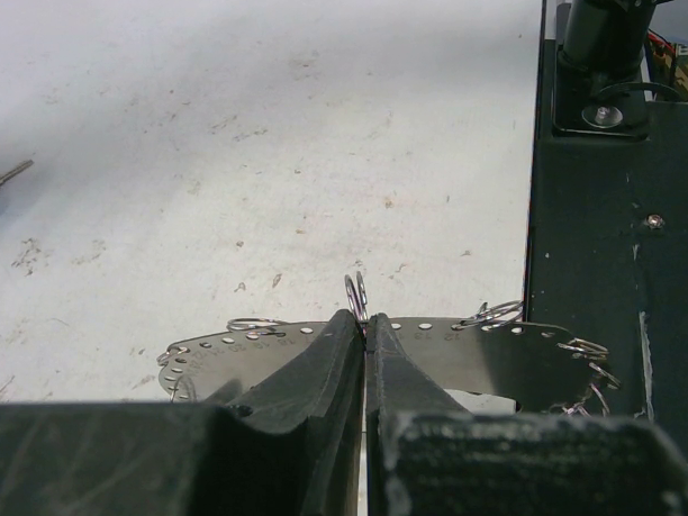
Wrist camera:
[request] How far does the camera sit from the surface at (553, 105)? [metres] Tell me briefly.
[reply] Maybe 0.385 m.
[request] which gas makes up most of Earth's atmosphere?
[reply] nitrogen
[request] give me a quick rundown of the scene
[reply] Two dark gripper fingers reach in from the bottom over a scuffed white surface, with a curved metal plate beneath them. The plate has holes along its edge and several wire loops attached. A black panel with a mounted fixture and screws runs down the right side, and a thin metal tip pokes in from the left.
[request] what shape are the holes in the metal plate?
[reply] small and round
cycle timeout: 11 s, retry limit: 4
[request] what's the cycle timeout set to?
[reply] 11 s
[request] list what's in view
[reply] dark gripper fingers, perforated metal plate, wire rings, scuffed white surface, black panel with hardware, metal tip at left edge
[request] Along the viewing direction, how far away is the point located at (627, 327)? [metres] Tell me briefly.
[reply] 0.265 m or so.
